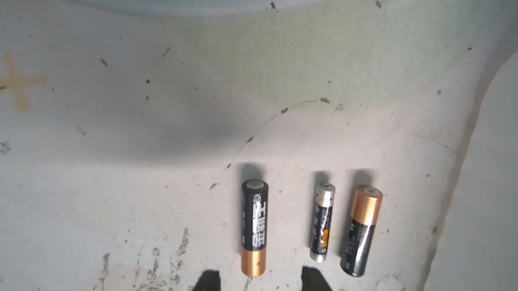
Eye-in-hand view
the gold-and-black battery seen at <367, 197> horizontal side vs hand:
right
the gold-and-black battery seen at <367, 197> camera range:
5 inches
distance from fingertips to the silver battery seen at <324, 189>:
2 inches
